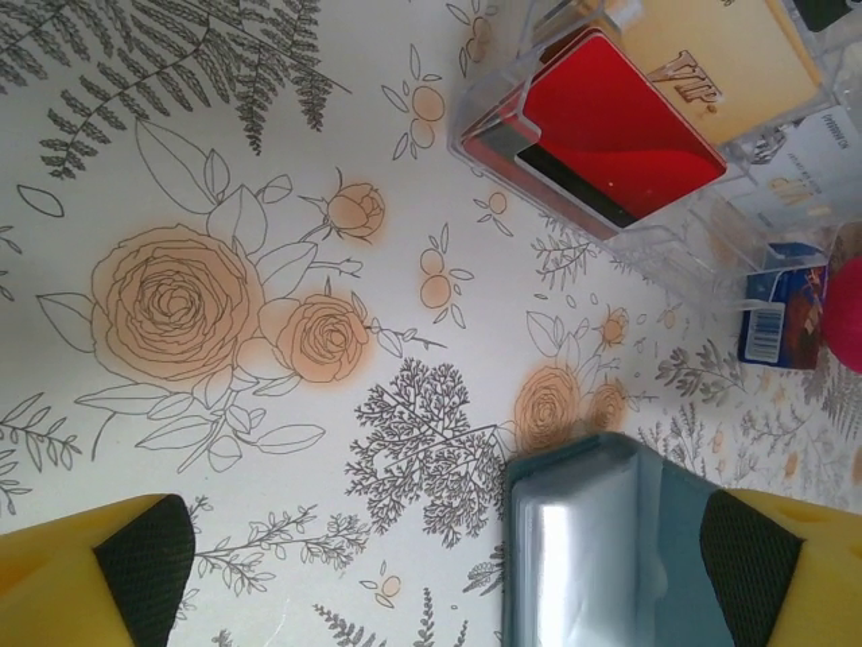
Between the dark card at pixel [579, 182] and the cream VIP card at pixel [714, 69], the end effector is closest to the dark card.
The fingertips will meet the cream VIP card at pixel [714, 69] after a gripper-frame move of 3.4 in to the right, 2.9 in up and 4.6 in forward.
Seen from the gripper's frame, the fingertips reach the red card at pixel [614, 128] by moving 2.2 in to the right, 2.2 in up and 4.4 in forward.
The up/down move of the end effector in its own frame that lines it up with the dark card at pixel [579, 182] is 1.4 in up.
